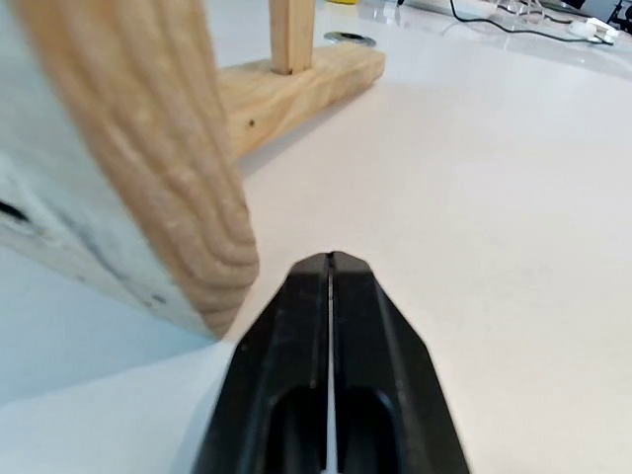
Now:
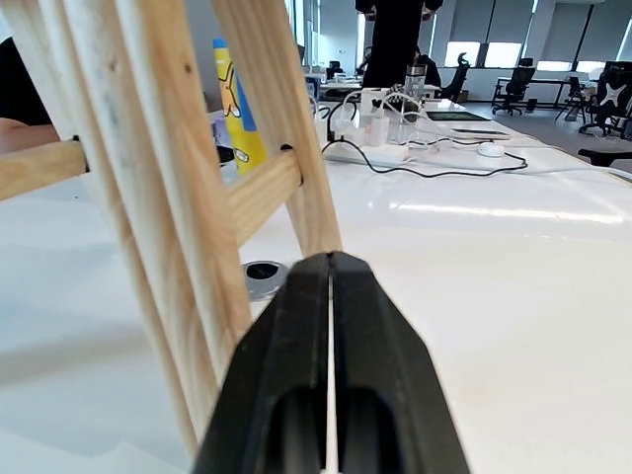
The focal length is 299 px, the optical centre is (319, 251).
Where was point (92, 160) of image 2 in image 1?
out of view
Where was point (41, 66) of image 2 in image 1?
out of view
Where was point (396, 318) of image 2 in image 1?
on the gripper
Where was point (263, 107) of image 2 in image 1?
out of view
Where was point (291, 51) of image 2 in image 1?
out of view
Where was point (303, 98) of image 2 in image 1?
out of view
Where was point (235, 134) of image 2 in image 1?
out of view
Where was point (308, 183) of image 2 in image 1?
out of view
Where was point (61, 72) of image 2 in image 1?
out of view
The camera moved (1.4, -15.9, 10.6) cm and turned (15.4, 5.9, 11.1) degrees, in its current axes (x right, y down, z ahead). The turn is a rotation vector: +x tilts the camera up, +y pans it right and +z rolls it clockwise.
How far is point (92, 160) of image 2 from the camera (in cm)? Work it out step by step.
Match in image 1: out of view, so can't triangulate
Depth ≈ 9.0 cm
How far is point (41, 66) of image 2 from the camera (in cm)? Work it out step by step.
Match in image 1: out of view, so can't triangulate
Depth ≈ 12.2 cm
